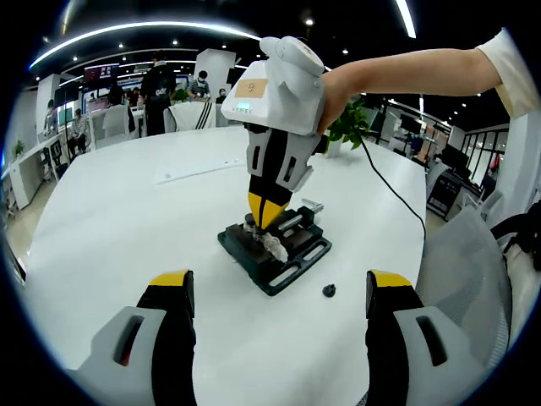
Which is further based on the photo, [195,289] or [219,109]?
[219,109]

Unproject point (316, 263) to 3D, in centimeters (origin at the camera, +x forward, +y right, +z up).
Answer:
(26.7, 6.2, -10.6)

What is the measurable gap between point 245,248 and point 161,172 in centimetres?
40.3

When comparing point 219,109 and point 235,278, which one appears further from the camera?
point 219,109

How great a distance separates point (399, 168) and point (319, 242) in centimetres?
97.6

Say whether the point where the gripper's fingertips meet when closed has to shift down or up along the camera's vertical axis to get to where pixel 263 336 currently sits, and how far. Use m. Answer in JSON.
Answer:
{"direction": "down", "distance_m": 0.100}

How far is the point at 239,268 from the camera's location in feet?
0.782

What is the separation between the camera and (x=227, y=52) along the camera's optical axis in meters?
4.026

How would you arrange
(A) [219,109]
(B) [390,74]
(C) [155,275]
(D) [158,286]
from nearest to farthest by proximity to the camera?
1. (D) [158,286]
2. (B) [390,74]
3. (C) [155,275]
4. (A) [219,109]

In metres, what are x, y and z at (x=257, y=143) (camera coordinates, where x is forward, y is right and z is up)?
(0.194, -0.023, 0.060)

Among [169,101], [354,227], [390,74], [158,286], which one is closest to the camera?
[158,286]

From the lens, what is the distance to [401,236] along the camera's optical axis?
356 millimetres

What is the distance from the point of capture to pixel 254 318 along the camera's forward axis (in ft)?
0.579

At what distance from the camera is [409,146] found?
3.794 metres

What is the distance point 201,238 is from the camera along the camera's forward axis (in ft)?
0.898

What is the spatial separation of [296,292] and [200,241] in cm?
16.9

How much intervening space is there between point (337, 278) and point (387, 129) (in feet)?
17.959

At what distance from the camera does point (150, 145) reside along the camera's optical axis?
658 mm

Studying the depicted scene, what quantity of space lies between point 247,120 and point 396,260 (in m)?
0.359

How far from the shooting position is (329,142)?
2.414 feet

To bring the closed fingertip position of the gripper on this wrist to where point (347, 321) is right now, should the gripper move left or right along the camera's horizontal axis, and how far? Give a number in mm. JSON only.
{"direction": "right", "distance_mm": 88}

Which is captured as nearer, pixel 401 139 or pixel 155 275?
pixel 155 275

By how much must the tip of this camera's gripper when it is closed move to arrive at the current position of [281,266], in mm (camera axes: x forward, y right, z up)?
(124, 2, -39)

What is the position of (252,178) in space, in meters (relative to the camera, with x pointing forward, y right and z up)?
(0.210, -0.030, 0.022)

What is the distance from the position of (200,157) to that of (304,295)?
0.548 metres

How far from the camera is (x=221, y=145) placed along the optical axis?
73.6 cm

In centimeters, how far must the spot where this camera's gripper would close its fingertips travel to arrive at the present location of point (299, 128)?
11.4
